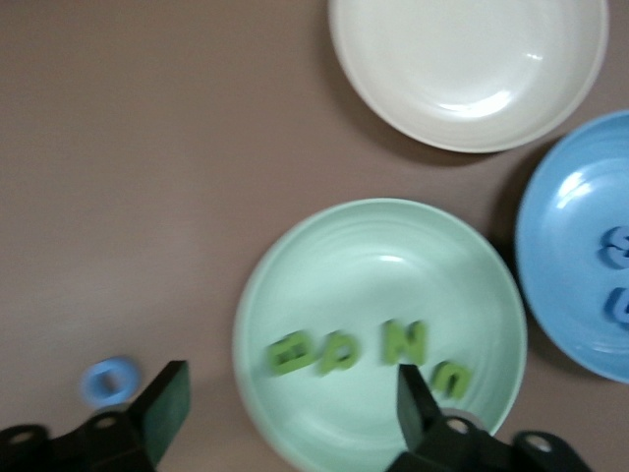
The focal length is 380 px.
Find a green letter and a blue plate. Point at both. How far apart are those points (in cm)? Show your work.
Green letter: pixel (400, 341), depth ≈ 27.6 cm
Blue plate: pixel (573, 218), depth ≈ 29.4 cm
Gap across the image ≈ 16.6 cm
Depth gap = 29.4 - 27.6 = 1.8 cm
Straight-line distance = √(gap across the image² + depth gap²) = √(16.6² + 1.8²) = 16.7 cm
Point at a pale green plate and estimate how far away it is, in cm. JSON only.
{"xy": [368, 263], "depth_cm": 28.0}
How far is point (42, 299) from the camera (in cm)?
27.1
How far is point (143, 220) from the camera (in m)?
0.276
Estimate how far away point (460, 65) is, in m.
0.292
